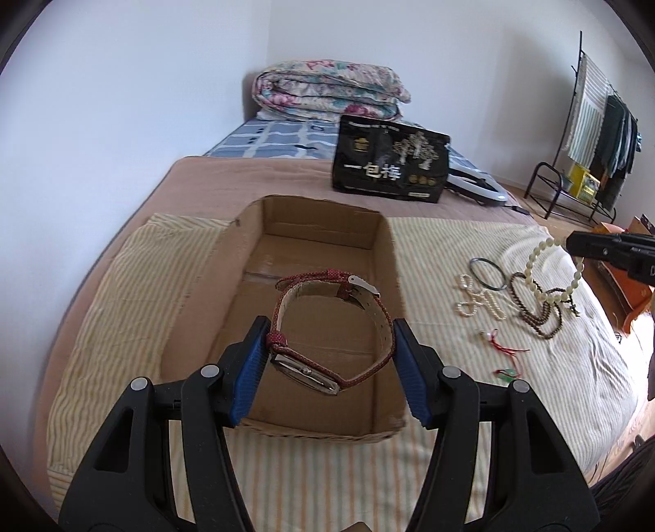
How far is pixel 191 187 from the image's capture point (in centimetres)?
45.0

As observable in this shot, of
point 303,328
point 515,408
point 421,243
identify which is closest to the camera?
point 515,408

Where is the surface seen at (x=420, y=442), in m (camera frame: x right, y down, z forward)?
(0.081, 0.161, 0.167)

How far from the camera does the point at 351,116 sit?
0.418 m

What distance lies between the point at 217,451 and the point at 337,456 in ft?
0.547

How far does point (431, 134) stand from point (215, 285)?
0.466m

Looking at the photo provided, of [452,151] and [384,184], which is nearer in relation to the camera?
[384,184]

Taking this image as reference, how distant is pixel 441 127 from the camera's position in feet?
4.993

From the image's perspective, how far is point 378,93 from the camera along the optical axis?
98.6 cm

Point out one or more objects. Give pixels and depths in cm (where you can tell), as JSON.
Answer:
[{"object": "red-strapped watch", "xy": [324, 327], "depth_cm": 24.8}, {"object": "clothes rack", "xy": [594, 135]}, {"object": "open cardboard box", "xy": [197, 303], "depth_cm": 19.6}]

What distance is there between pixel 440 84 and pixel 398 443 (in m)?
1.904

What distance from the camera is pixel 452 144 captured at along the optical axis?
5.255 feet

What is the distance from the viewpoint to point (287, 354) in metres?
0.098

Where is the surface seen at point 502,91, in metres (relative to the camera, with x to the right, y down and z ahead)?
(1.327, -1.274, 1.252)

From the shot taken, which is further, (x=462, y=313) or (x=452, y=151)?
(x=452, y=151)

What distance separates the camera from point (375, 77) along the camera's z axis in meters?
0.918

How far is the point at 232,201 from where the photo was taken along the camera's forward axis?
1.395 feet

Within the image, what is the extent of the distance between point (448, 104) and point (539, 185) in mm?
1242
